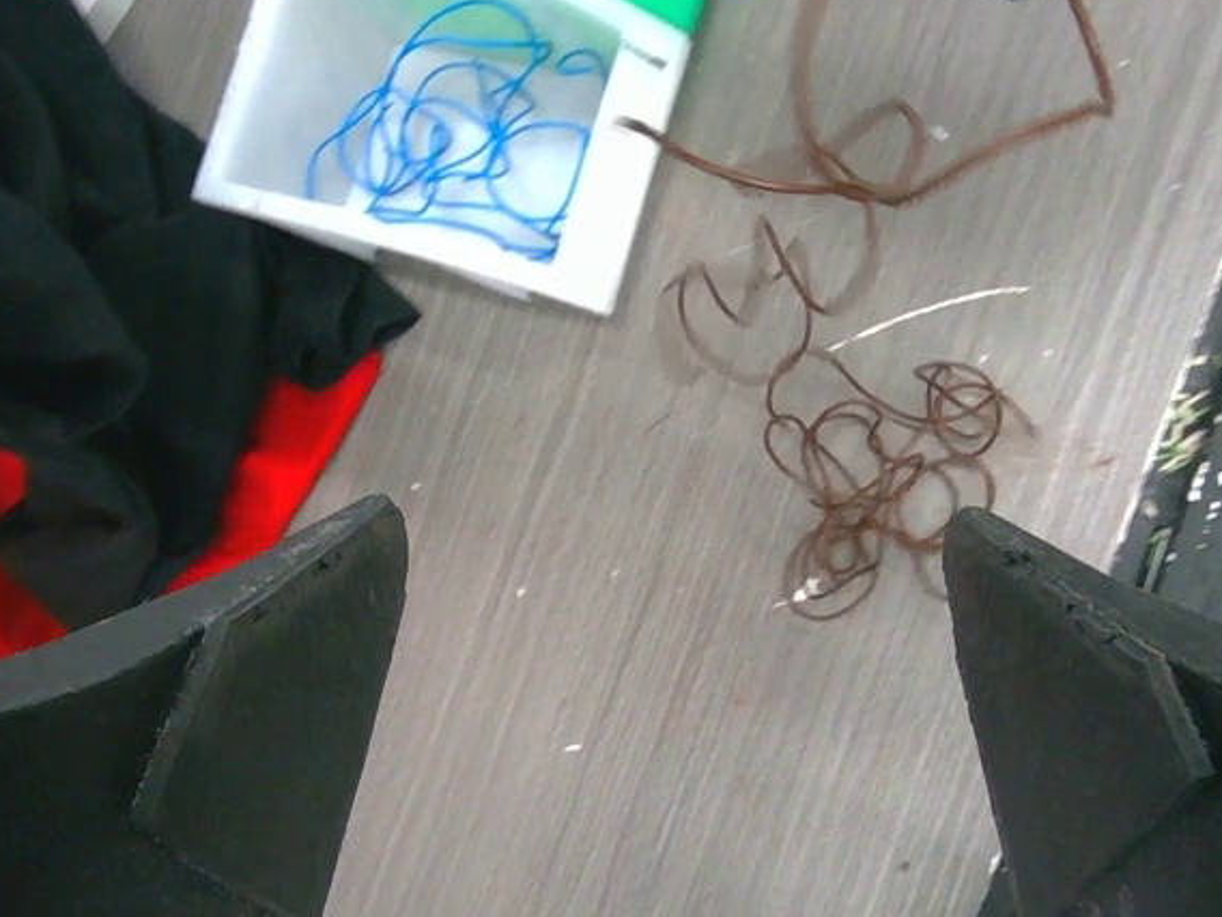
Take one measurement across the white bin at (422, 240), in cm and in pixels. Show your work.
Actual size ≈ 18.6 cm
Edge pixels: (238, 46), (652, 165)
Size in pixels = sqrt((652 - 238)^2 + (165 - 46)^2) = 431 px
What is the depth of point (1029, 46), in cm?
36.5
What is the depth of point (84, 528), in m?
0.375
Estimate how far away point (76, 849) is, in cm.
6.9
